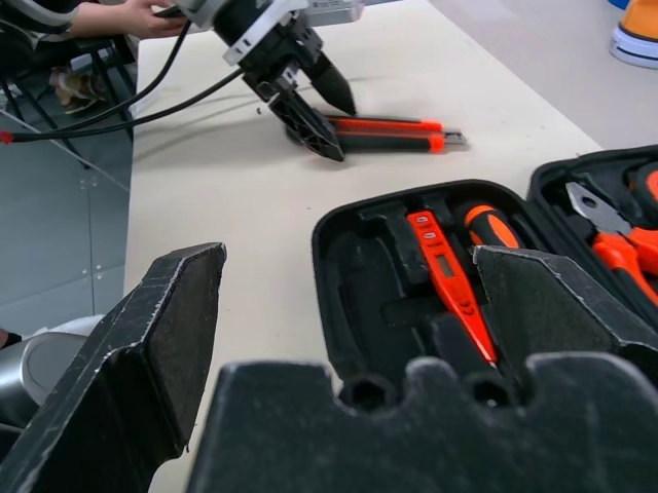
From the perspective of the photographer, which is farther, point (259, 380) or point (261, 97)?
point (261, 97)

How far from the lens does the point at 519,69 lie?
15.82 inches

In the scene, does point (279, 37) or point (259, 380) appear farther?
point (279, 37)

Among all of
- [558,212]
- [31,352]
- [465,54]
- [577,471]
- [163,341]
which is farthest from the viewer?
[465,54]

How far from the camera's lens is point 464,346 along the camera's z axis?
20.6cm

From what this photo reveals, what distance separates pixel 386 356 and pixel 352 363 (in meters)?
0.031

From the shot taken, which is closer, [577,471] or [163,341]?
[577,471]

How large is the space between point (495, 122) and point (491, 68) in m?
0.100

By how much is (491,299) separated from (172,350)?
0.070 m

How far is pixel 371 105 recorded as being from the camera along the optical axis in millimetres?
383

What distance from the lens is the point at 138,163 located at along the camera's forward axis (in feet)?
1.193

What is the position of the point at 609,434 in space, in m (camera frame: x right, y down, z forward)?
(0.031, 0.021, 0.044)

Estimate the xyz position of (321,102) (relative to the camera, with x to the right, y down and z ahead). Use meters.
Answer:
(-0.004, -0.137, 0.388)

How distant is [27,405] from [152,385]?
32.1cm

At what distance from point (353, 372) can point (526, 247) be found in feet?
0.444

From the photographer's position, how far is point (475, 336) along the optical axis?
210mm

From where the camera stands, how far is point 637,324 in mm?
61

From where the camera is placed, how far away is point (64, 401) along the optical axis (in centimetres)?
5.4

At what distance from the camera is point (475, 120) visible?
352mm

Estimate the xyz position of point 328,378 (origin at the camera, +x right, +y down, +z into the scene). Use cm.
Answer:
(0.0, 1.7, 5.1)

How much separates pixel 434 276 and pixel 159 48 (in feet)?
1.623

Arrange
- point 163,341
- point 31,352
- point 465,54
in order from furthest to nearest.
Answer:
point 465,54 → point 31,352 → point 163,341

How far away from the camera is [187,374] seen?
7.2 centimetres
